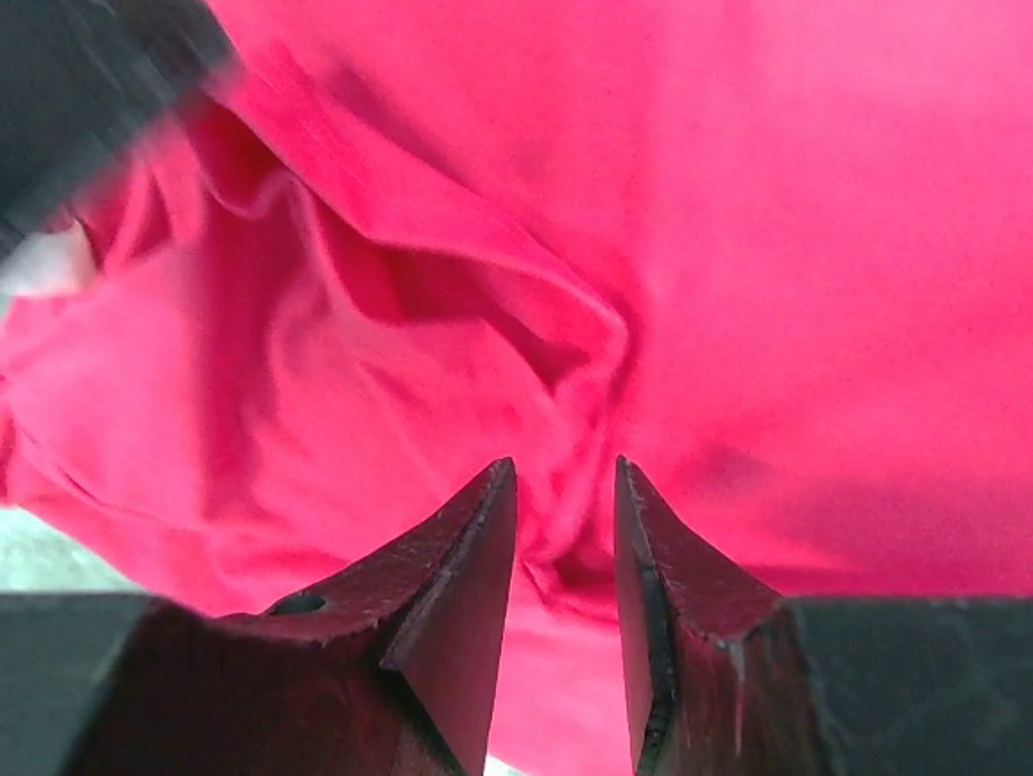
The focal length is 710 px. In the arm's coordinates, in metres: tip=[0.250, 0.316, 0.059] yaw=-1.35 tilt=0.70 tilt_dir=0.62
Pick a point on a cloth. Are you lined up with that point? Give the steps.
Cloth: pixel (785, 235)
Going straight down, the gripper lands at: (618, 427)
Error right in the picture: about 0.040 m
Error up in the picture: about 0.049 m
Picture right, in the arm's axes = (cos(yaw), sin(yaw)) = (cos(-1.35), sin(-1.35)) = (0.219, -0.976)
Picture up, in the arm's axes = (-sin(yaw), cos(yaw)) = (0.976, 0.219)
Move = error right * picture right + error up * picture up = 0.040 * (0.219, -0.976) + 0.049 * (0.976, 0.219) = (0.057, -0.028) m
Goal = tip + move = (0.250, 0.316) + (0.057, -0.028) = (0.307, 0.288) m
Length of the move = sqrt(0.057^2 + (-0.028)^2) = 0.064 m
Lined up (within 0.02 m)? 0.064 >= 0.02, so no
